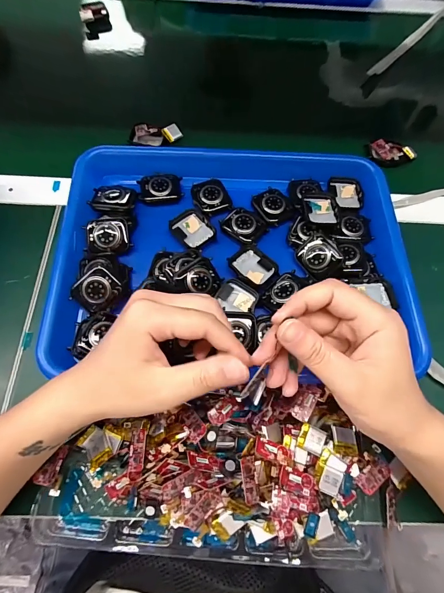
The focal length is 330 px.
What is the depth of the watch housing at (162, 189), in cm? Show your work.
Edge pixels: (139, 189), (181, 189)
True size: about 4.5 cm
Size in pixels = 181 - 139 = 42 px
Distance = focal length * true size / size in pixels = 330 * 4.5 / 42 = 35.4 cm
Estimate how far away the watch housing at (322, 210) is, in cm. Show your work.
Edge pixels: (303, 210), (337, 210)
True size: about 3.6 cm
Size in pixels = 337 - 303 = 34 px
Distance = focal length * true size / size in pixels = 330 * 3.6 / 34 = 34.9 cm
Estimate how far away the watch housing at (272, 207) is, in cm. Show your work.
Edge pixels: (264, 191), (281, 224)
True size: about 3.9 cm
Size in pixels = sqrt((281 - 264)^2 + (224 - 191)^2) = 37 px
Distance = focal length * true size / size in pixels = 330 * 3.9 / 37 = 34.8 cm
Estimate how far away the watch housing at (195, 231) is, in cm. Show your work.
Edge pixels: (180, 214), (202, 246)
True size: about 4.0 cm
Size in pixels = sqrt((202 - 180)^2 + (246 - 214)^2) = 39 px
Distance = focal length * true size / size in pixels = 330 * 4.0 / 39 = 33.8 cm
